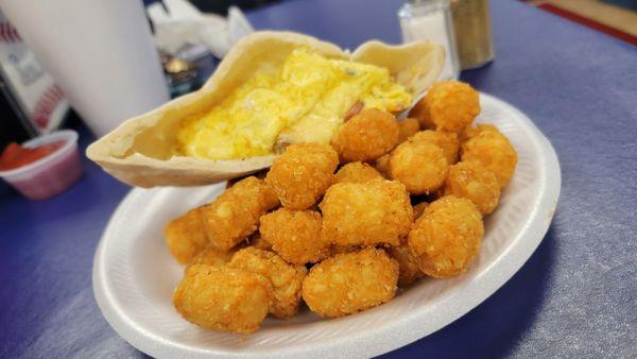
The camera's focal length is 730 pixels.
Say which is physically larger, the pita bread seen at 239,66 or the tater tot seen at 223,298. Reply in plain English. The pita bread.
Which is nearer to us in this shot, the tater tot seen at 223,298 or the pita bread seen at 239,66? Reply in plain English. The tater tot is the nearer one.
